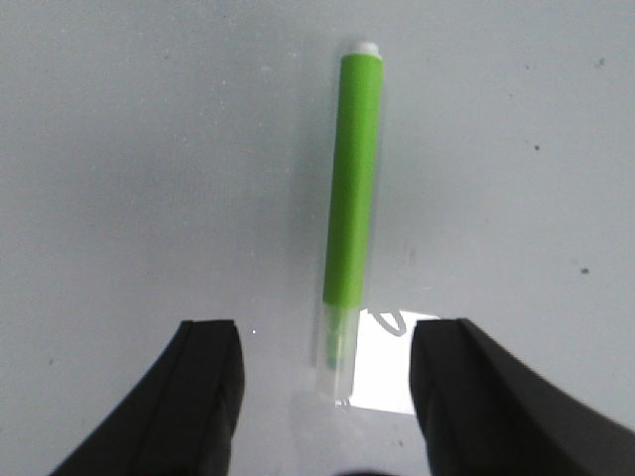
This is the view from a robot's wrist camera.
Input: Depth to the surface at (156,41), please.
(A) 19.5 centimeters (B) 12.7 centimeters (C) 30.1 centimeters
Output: A
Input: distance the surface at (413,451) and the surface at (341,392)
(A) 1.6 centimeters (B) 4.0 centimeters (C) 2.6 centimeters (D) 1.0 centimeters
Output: B
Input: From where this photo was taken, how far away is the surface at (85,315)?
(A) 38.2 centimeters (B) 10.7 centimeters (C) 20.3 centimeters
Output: C
